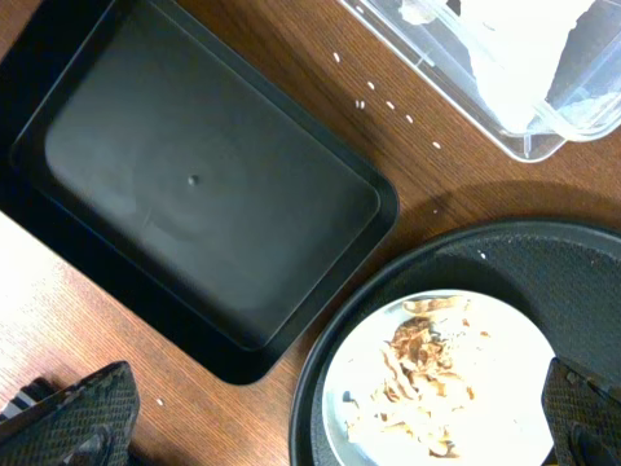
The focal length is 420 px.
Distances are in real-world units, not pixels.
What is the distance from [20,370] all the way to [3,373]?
1.5 cm

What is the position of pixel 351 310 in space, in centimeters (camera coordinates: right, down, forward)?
(3.2, 5.9, 32.2)

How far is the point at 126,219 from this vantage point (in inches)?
13.52

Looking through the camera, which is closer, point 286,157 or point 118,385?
point 118,385

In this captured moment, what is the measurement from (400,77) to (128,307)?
0.263 meters

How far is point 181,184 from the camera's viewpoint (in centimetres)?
33.5

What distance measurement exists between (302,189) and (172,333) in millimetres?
145

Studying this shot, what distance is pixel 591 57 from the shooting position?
29.3 cm

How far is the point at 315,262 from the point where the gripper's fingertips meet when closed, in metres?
0.240

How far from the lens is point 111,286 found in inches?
12.65

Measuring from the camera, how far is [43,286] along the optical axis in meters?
0.358

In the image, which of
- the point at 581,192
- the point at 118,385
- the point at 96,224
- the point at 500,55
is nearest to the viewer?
the point at 118,385

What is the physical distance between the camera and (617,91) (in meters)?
0.294

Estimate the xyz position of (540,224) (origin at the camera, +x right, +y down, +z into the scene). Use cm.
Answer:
(17.3, -0.6, 30.3)

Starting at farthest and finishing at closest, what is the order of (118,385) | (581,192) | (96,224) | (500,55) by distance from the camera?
(96,224)
(581,192)
(500,55)
(118,385)

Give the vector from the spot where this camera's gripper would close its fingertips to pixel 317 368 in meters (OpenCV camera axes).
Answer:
(-0.001, 0.072, 0.235)

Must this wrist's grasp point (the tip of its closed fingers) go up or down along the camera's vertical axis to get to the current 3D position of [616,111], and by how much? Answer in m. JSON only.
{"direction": "up", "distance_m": 0.097}

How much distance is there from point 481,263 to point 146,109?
0.934 feet

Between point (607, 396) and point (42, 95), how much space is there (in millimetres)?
390

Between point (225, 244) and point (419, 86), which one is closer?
point (419, 86)

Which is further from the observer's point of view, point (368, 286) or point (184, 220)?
point (184, 220)

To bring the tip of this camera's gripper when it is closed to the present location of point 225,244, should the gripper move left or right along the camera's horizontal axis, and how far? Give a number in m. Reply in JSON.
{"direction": "left", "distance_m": 0.073}

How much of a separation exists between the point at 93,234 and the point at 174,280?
0.072 meters

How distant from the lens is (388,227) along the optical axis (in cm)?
31.2

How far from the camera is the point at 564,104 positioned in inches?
11.76

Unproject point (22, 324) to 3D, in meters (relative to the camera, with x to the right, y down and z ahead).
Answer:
(-0.237, 0.075, 0.363)

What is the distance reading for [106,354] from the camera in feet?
1.184
